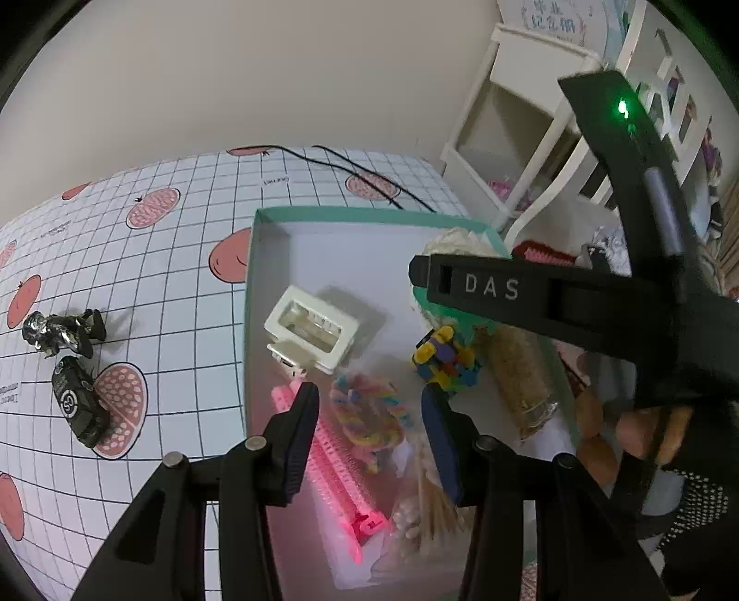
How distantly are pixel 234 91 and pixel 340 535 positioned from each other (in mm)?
512

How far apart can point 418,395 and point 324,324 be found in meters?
0.08

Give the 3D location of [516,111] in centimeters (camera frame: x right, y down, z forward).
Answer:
(29.8, -41.4, 39.9)

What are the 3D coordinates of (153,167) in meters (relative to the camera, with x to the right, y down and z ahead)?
(-0.287, -0.201, 0.258)

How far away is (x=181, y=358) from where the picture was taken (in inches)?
6.34

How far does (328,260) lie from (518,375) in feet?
0.57

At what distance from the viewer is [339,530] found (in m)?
0.13

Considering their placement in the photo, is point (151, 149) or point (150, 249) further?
point (151, 149)

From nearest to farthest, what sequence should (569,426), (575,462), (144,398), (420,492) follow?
1. (575,462)
2. (420,492)
3. (144,398)
4. (569,426)

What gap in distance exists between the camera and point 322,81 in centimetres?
31.0

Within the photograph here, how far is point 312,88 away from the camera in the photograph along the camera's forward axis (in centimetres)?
31.6

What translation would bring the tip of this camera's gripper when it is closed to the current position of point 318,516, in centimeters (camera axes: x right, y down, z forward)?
(-2.8, 7.7, 0.0)

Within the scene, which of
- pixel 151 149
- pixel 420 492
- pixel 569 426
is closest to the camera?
pixel 420 492

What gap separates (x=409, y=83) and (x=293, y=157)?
236 millimetres

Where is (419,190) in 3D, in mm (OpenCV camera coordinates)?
(66, -163, 334)

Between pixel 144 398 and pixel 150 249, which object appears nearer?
pixel 144 398

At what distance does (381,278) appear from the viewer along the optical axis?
230mm

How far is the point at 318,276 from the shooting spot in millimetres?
217

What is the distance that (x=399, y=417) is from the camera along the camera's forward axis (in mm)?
145

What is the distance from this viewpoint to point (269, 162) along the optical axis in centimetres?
30.0

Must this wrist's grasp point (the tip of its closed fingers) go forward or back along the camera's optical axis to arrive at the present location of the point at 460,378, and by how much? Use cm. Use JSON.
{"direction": "forward", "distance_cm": 3.1}

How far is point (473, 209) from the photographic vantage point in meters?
0.42

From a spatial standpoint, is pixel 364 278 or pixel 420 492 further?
pixel 364 278

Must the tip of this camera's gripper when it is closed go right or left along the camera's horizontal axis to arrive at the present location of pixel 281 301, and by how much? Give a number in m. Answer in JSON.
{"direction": "left", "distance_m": 0.052}

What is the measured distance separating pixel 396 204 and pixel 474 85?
0.31m

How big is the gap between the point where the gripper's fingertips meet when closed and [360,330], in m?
0.07

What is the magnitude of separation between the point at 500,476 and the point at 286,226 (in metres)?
0.23
